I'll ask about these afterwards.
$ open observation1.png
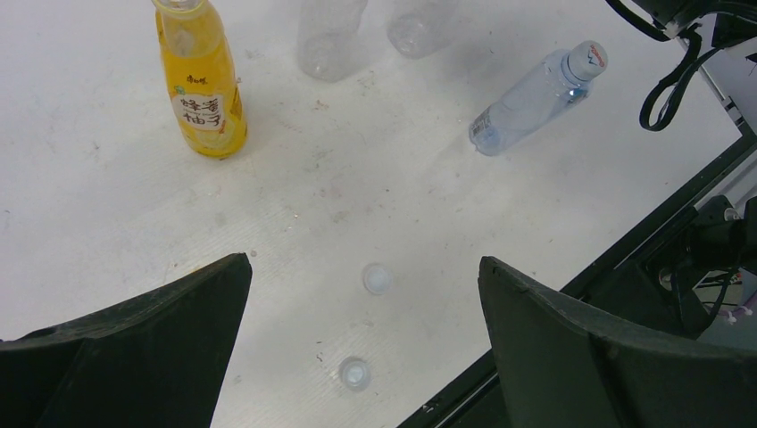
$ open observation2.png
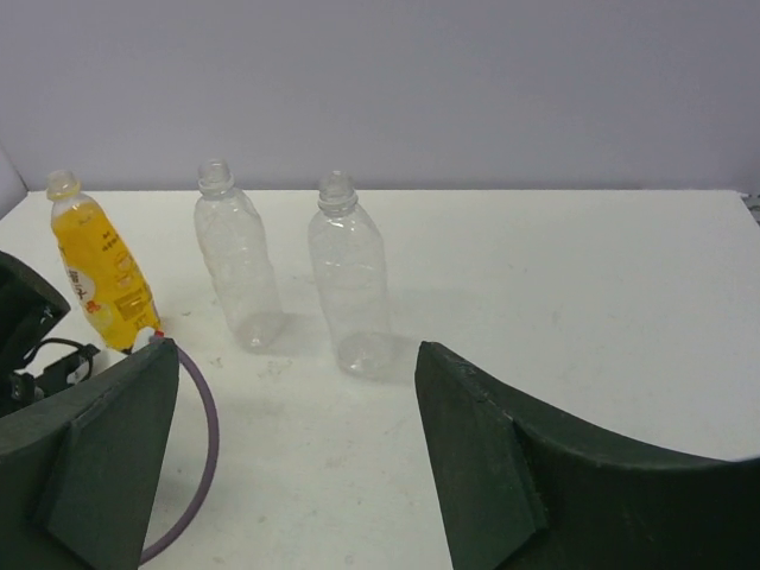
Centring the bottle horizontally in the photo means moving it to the right.
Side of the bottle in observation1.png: right.
